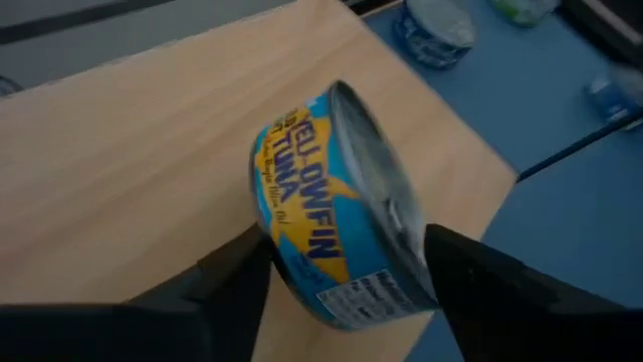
Query: How far to the side of the end effector does the yellowfin tuna tin seen at <337, 205> lie? Tell me briefly.
Result: I'd say 0.3 in to the left.
Query: For pointing straight at the yellowfin tuna tin seen at <337, 205>, is the needed shift up or down in the camera frame? Tell me briefly.
Result: Up, toward the yellowfin tuna tin seen at <337, 205>.
